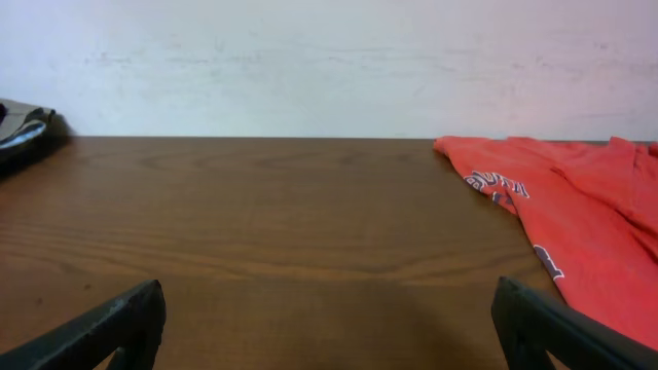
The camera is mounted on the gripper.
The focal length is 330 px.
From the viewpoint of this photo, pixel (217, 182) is 18.6in away.
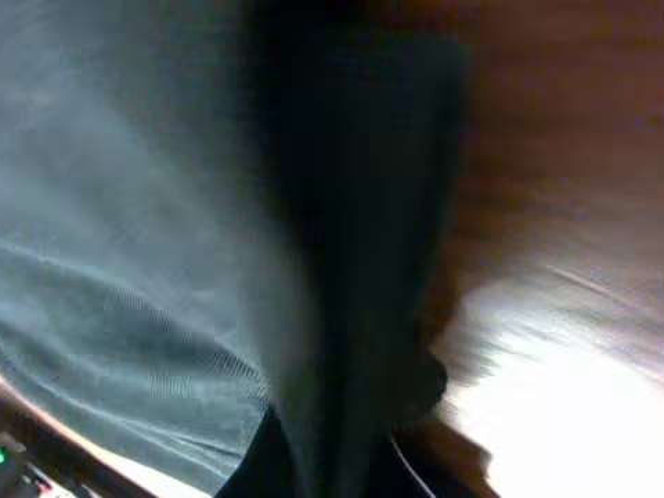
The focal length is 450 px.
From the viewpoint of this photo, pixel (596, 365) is 2.5in away.
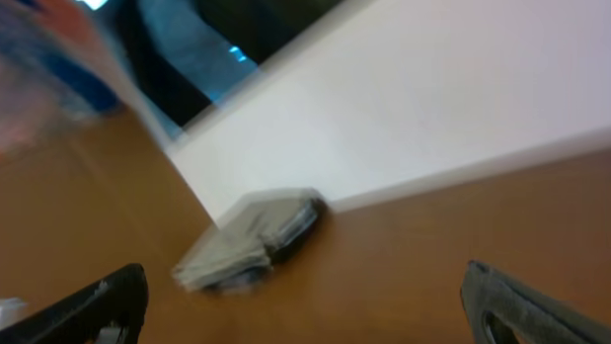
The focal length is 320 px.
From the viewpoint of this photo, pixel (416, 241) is 20.3in away.
